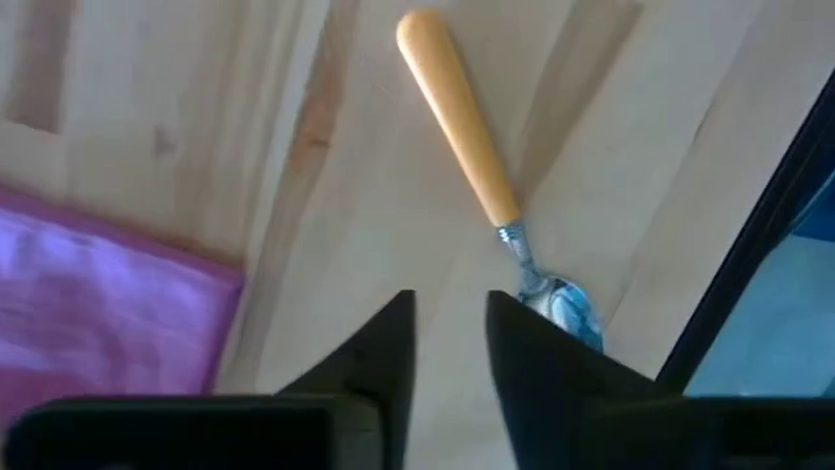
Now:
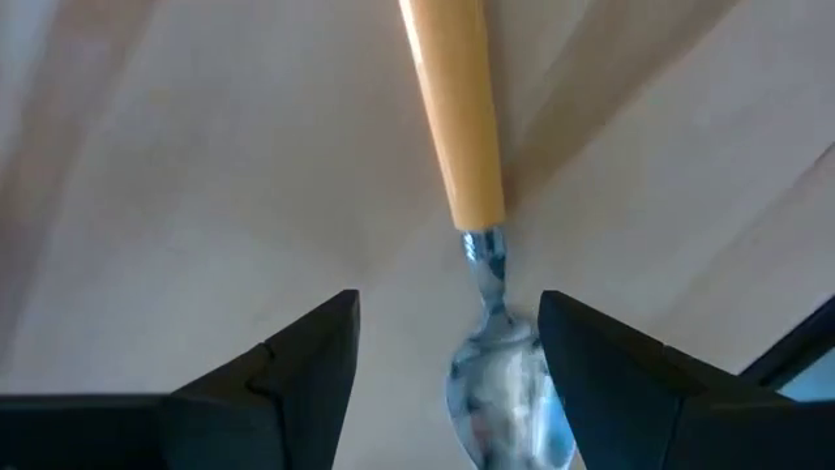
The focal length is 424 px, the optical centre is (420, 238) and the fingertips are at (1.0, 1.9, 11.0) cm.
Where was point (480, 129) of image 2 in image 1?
[494, 169]
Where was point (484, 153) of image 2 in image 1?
[499, 181]
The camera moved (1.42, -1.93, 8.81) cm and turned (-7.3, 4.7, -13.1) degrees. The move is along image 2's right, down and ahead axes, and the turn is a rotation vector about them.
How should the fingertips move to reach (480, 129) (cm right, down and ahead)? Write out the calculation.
Match in image 1: (494, 169)
Lens distortion: small
Without the rotation = (494, 169) rotated by (7.3, -4.7, 13.1) degrees = (480, 129)
Shift in x = 480 − 480 = 0 px, too small to triangulate
Depth ≈ 10.2 cm
Right of the camera = (x − centre x) × depth ÷ focal length = (480 − 420) × 10.2 ÷ 424 = 1.4 cm
Down from the camera = (y − centre y) × depth ÷ focal length = (129 − 238) × 10.2 ÷ 424 = -2.6 cm
From the fingertips = (right, down, depth) − fingertips = (1.4, -2.6, 10.2) − (1.0, 1.9, 11.0) = (0.4, -4.5, -0.8) cm
Between the fingers? no
